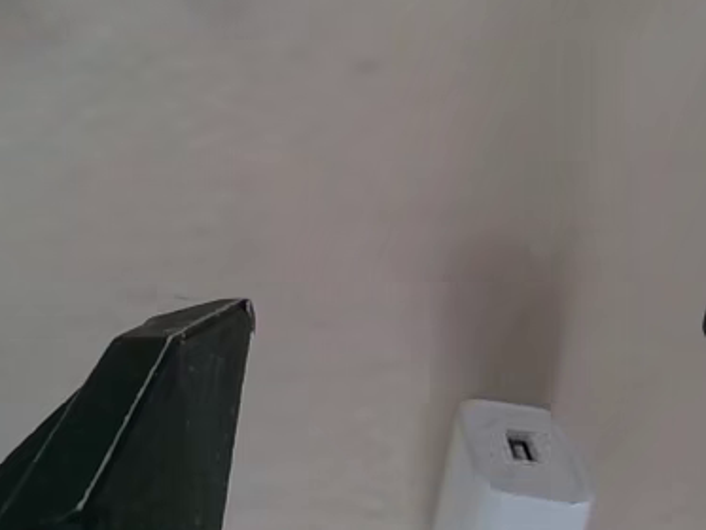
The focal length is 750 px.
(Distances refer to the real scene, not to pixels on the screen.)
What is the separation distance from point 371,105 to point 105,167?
0.177ft

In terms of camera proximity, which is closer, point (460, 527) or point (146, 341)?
point (146, 341)

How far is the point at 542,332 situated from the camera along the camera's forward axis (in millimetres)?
161

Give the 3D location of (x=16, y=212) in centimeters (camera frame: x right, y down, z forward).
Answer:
(-6.6, -1.0, 15.2)

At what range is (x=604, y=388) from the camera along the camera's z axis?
162 millimetres

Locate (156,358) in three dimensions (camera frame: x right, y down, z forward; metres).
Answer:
(-0.019, 0.009, 0.076)

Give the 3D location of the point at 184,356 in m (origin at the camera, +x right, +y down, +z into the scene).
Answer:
(-0.017, 0.010, 0.080)

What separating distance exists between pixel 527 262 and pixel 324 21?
65 mm

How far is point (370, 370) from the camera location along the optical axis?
16.2 centimetres

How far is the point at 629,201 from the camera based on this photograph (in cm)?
15.5

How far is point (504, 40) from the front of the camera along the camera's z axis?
0.148m

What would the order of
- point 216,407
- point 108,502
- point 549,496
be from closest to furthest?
point 108,502
point 216,407
point 549,496

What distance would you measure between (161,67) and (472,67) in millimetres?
61

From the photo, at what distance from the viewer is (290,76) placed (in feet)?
0.488

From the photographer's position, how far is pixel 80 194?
0.152 meters

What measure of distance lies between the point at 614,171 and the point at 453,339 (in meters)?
0.050

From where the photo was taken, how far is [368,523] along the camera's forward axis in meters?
0.170

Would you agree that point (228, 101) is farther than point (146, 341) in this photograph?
Yes

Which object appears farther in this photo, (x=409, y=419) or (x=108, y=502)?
(x=409, y=419)

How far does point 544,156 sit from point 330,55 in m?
0.048

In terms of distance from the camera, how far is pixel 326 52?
14.8 centimetres

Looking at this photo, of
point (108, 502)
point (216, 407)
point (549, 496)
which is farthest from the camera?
point (549, 496)
